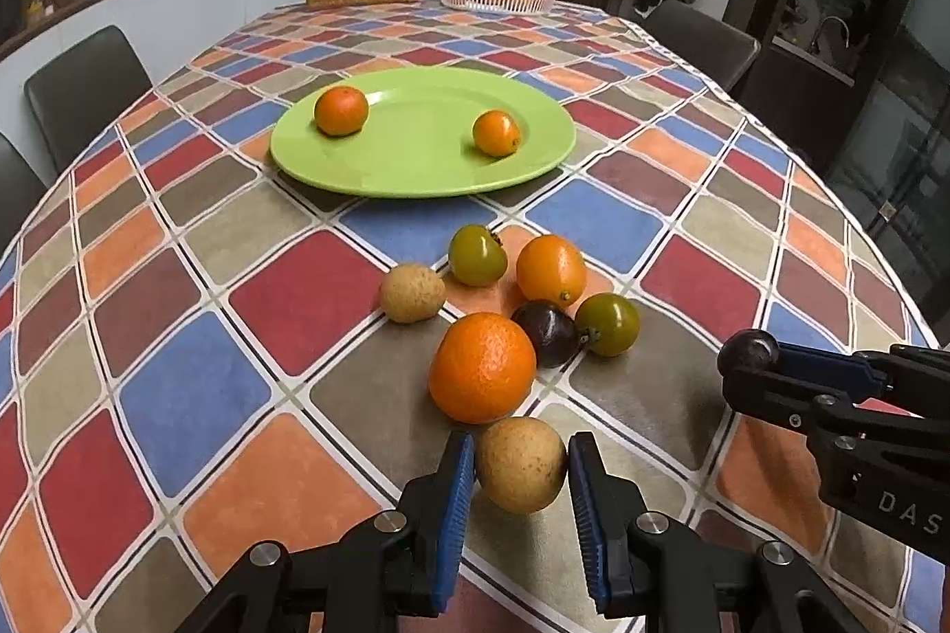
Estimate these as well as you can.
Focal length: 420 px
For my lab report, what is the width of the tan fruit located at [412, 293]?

Just about 2.7 centimeters.

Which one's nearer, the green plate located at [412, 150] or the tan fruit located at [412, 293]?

That would be the tan fruit.

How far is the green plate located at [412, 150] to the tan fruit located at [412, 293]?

Roughly 14.7 centimeters in a straight line.

